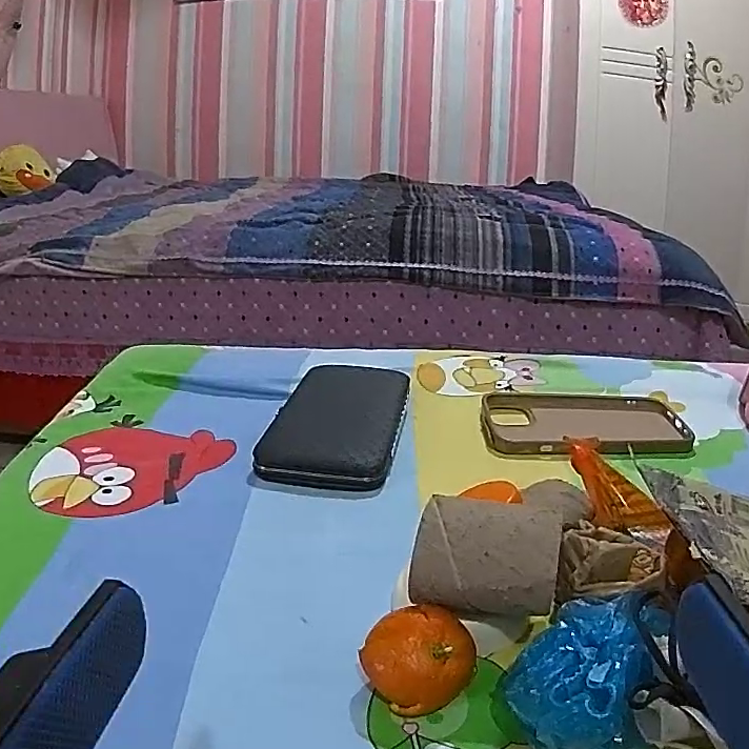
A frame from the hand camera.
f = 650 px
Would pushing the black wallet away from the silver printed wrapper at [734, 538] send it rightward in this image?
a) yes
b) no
b) no

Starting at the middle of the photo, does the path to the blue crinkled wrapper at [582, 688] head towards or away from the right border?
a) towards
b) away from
a) towards

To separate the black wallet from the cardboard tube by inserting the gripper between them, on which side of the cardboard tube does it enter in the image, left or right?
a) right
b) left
b) left

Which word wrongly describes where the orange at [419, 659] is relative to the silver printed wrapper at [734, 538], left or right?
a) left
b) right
b) right

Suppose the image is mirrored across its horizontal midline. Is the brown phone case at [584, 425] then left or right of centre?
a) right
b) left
a) right

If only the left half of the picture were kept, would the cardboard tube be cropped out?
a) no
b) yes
b) yes

